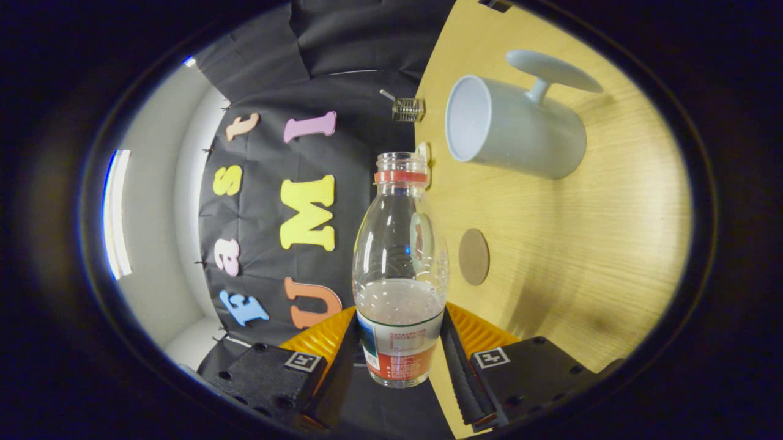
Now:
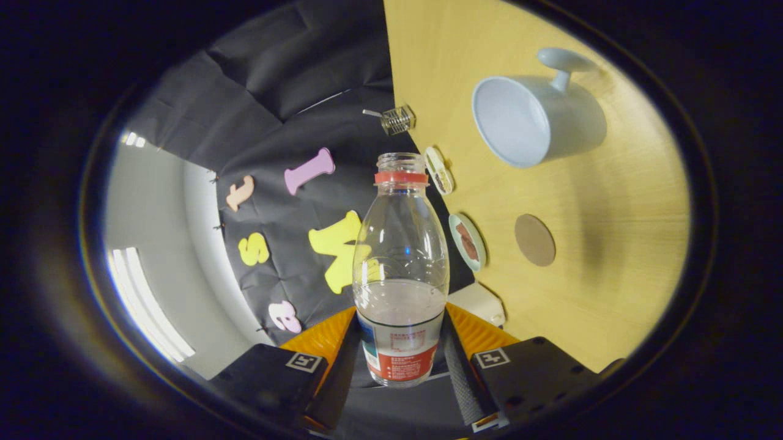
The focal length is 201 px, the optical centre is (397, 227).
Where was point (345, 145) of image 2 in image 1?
[353, 116]
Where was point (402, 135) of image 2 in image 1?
[405, 124]
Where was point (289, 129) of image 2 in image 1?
[312, 85]
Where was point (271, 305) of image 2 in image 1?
[220, 241]
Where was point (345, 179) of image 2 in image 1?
[338, 145]
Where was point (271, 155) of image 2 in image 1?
[285, 102]
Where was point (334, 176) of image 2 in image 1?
[330, 139]
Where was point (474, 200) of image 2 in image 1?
[438, 203]
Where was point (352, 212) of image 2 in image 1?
[330, 177]
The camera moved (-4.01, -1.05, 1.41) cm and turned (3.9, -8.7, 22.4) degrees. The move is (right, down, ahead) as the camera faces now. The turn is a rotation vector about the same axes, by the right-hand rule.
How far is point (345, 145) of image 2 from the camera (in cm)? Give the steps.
Same point in image 1: (353, 116)
Lens distortion: too large to triangulate
Depth by eye ≈ 85.0 cm
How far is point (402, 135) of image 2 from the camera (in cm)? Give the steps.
Same point in image 1: (405, 124)
Lens distortion: too large to triangulate
Depth by eye ≈ 80.4 cm
